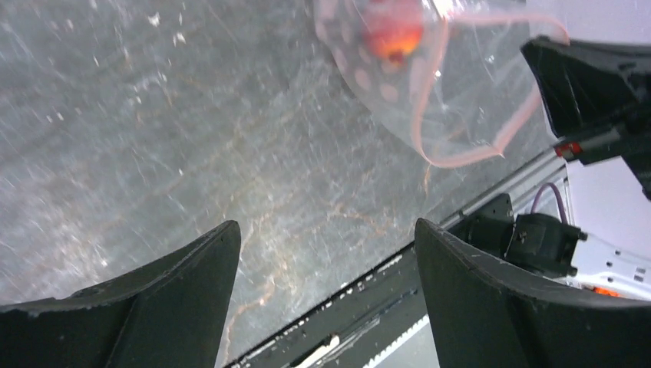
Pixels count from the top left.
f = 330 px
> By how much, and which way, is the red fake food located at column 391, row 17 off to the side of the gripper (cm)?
It's 8.5 cm right.
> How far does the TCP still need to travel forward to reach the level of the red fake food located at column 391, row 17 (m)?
Approx. 0.367 m.
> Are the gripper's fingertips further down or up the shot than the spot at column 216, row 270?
In the shot, the gripper's fingertips appear further up.
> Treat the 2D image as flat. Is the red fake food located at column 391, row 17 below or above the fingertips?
In the 2D image, the red fake food located at column 391, row 17 is above the fingertips.
